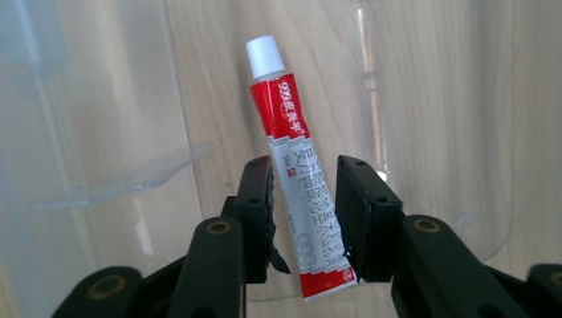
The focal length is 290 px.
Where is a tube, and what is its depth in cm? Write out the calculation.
Location: (326, 273)
Edges: (253, 40), (331, 292)
Apparent size = √((331 - 253)² + (292 - 40)²) = 264 px
Actual size ≈ 13.2 cm
Distance = focal length · actual size / apparent size = 290 · 13.2 / 264 = 14.5 cm
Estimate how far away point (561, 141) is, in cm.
15.9
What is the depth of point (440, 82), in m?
0.150
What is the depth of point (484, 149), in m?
0.157
